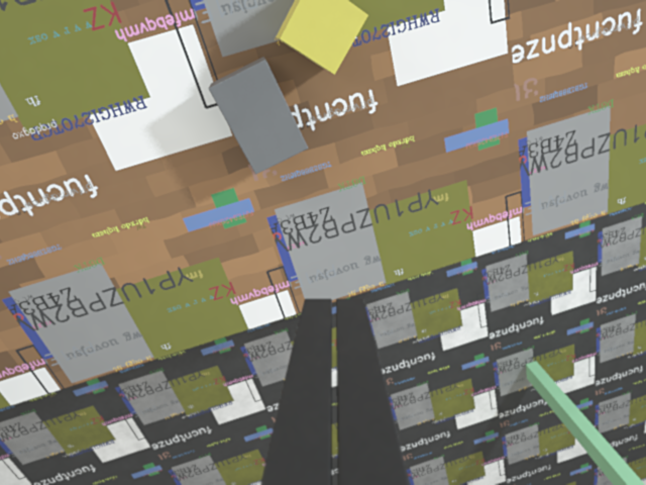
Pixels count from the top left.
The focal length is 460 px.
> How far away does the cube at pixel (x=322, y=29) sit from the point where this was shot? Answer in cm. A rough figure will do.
Estimated at 34 cm.
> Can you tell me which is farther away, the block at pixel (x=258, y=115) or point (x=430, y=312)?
Point (x=430, y=312) is farther.
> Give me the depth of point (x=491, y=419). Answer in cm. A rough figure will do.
Depth: 164 cm.
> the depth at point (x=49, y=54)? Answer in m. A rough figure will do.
It's 0.36 m away.
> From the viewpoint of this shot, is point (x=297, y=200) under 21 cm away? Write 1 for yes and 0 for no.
0
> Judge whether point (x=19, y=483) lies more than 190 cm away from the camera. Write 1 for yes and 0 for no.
0
